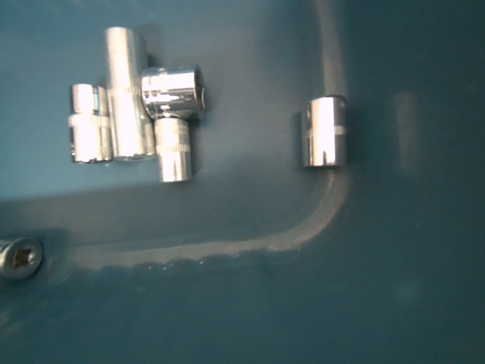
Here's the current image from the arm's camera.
Prompt: On a round trip from its current spot to the long chrome cylindrical socket at (133, 142) and back, does the gripper's outbound leg head left in the camera view?
[1] yes
[2] no
Response: 1

Prompt: Moving a pointer leftward across the image, is the short socket at (321, 126) reached after the long chrome cylindrical socket at (133, 142)?
[1] yes
[2] no
Response: 2

